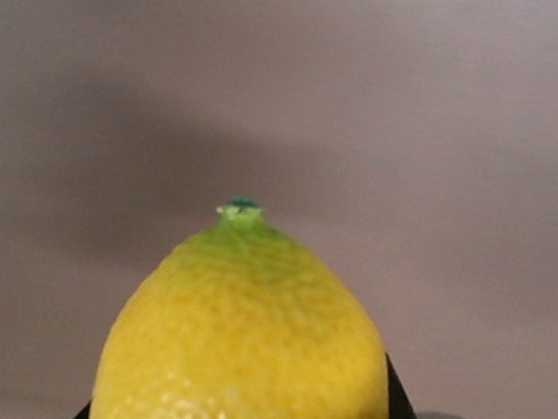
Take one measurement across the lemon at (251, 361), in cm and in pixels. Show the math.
Real size ~ 5.5 cm
Endpoints: (99, 361), (385, 361)
Size in the image = 385 - 99 = 286 px
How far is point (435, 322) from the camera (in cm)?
30.1
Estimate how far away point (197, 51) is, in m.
0.26
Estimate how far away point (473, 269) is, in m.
0.29
